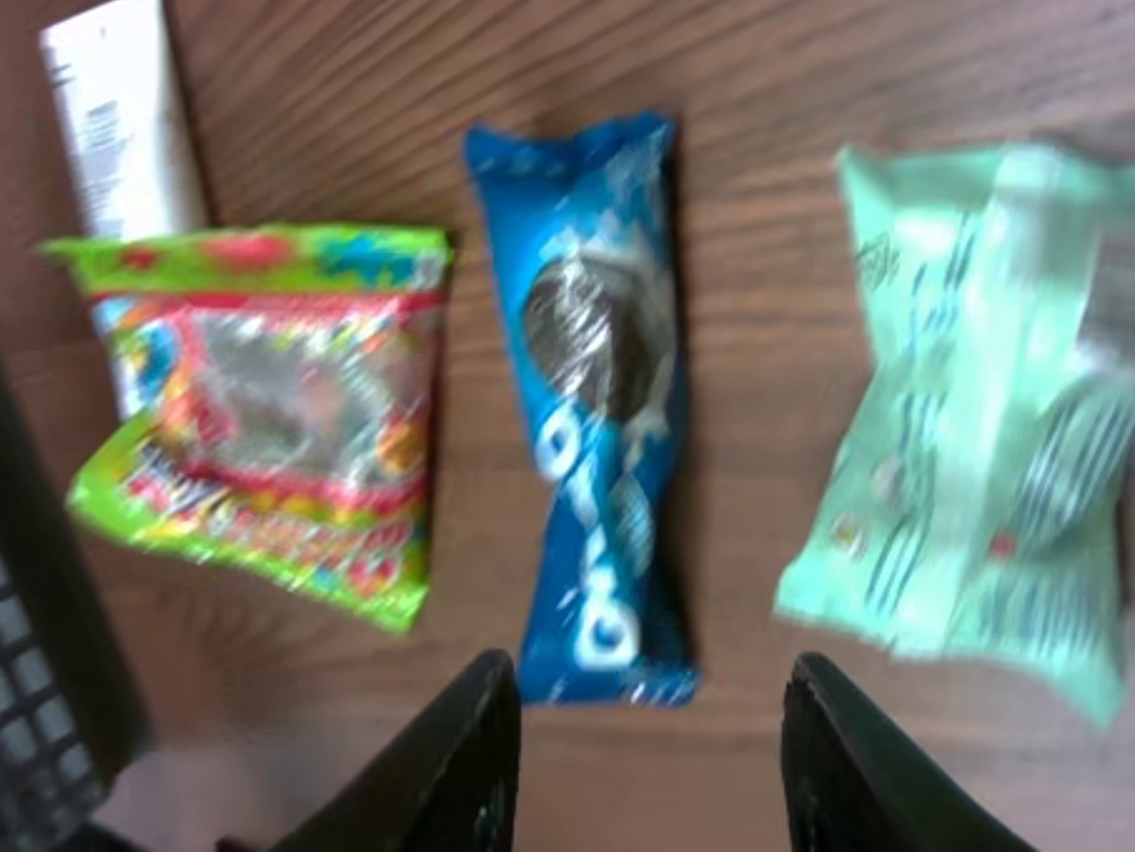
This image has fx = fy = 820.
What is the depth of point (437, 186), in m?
0.279
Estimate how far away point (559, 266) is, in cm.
21.4
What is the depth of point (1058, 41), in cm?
17.2
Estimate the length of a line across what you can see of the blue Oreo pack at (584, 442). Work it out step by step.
Physical size ≈ 17.2 cm
Edges: (569, 140), (597, 700)
Size in pixels = √((597 − 569)² + (700 − 140)²) = 561 px
